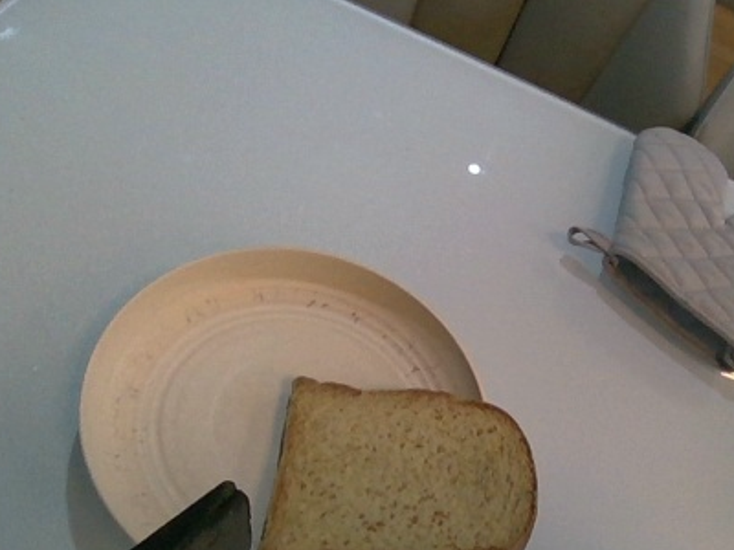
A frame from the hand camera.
**For the bread, what's the left/right correction for the gripper?**
1.9 inches left

**How far past the fingertips, in the pointing direction, is the bread?**
roughly 8.6 inches

